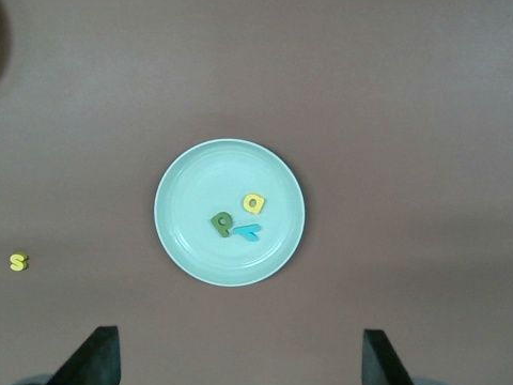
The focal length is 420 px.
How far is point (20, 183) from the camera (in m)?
0.58
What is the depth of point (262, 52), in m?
0.54
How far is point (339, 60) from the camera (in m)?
0.54
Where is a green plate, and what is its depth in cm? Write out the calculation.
Location: (188, 241)
Endpoints: (154, 212), (306, 212)
Size in pixels = 306 - 154 = 152 px
True size ≈ 20.0 cm
Depth = focal length * true size / size in pixels = 420 * 20.0 / 152 = 55.3 cm
